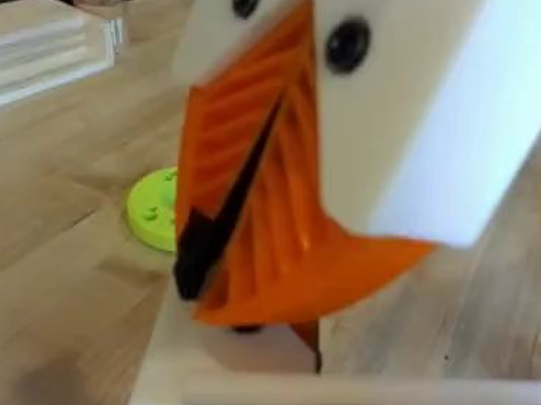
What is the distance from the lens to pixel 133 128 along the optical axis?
52.5cm

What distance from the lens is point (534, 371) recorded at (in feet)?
1.108

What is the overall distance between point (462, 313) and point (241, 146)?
27.5 centimetres

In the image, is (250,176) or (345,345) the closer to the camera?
(250,176)

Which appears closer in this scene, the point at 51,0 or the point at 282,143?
the point at 282,143

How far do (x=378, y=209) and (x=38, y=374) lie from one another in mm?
276

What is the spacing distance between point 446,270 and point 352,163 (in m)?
0.328

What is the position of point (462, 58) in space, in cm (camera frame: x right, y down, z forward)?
(3.5, -2.6, 9.2)

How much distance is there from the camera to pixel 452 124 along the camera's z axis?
0.323 ft

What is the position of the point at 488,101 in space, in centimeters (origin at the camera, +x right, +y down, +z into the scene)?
(4.2, -2.0, 9.8)

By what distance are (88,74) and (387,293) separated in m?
0.422

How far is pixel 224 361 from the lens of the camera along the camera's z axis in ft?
0.367

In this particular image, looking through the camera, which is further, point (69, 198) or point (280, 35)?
point (69, 198)

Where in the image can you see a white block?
[217,366]

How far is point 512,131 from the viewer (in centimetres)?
10.4

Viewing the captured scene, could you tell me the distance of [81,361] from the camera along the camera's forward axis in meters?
0.321

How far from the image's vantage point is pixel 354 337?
348 mm

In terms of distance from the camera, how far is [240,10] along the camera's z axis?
0.152m
